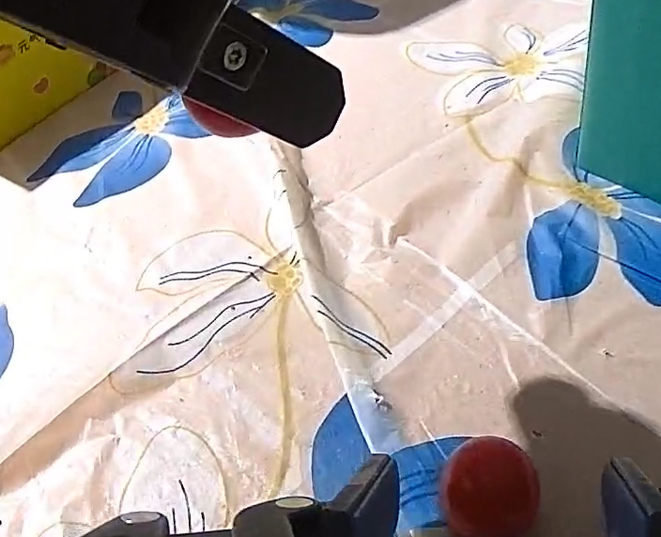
camera depth of the surface at 438,522:
6.7 in
the surface at 637,15 vs the surface at 488,70 farther:
the surface at 488,70
the surface at 627,167 camera depth:
9.5 in
distance camera to the surface at 166,364:
8.8 in
distance camera to the surface at 622,15:
8.1 in
